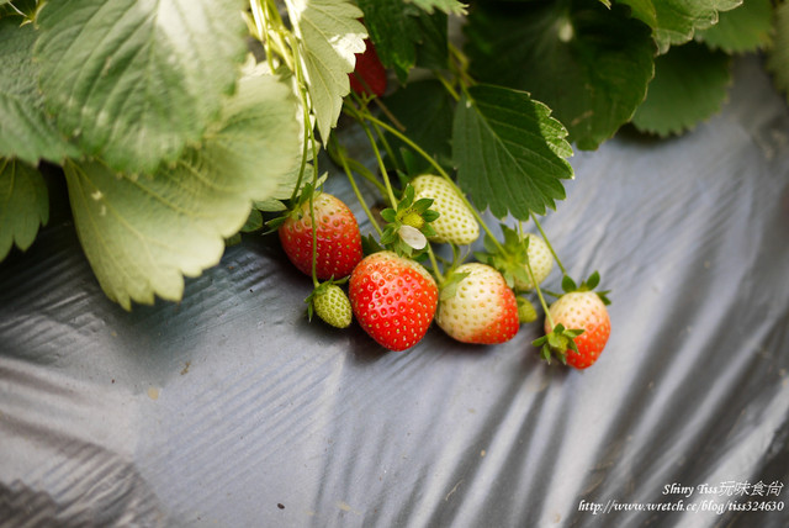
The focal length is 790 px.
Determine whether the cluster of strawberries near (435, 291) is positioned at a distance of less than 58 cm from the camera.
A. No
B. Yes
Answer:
B.
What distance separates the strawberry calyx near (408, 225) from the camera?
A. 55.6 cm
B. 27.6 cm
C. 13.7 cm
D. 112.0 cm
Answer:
B.
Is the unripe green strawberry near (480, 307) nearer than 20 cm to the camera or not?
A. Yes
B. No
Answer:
B.
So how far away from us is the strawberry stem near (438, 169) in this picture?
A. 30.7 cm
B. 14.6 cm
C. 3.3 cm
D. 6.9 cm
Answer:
A.
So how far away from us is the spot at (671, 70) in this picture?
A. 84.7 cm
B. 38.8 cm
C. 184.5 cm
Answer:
B.
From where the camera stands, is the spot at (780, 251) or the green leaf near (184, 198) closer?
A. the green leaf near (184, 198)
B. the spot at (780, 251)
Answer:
A.
